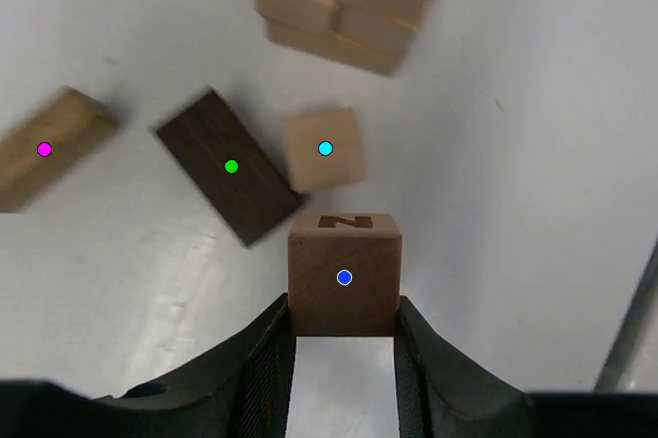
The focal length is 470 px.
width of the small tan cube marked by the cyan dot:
3.1 cm
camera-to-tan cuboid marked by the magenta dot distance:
17.7 cm
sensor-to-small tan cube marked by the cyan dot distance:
18.4 cm
